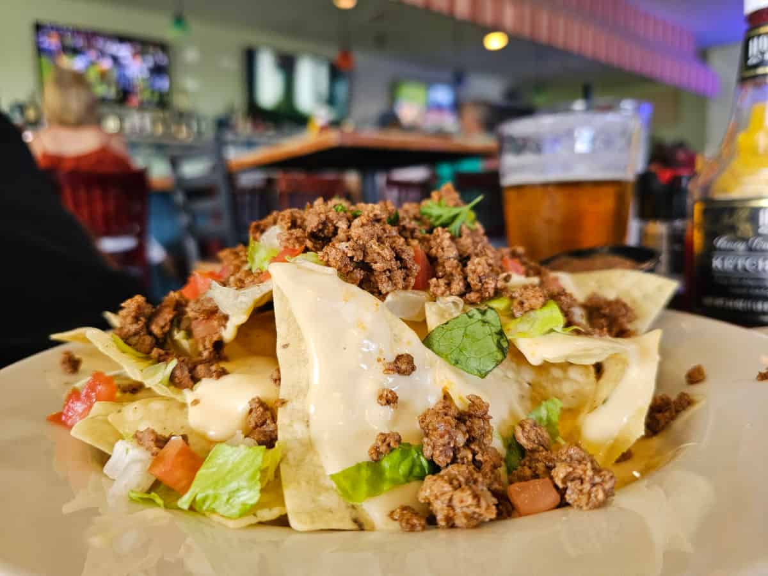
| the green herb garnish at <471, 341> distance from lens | 10 inches |
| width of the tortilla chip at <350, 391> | 3 inches |
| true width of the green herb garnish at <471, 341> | 1 inch |
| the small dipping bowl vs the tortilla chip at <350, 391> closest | the tortilla chip |
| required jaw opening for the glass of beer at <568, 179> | 3 inches |
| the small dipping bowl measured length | 2 inches |
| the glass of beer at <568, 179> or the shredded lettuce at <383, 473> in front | the shredded lettuce |
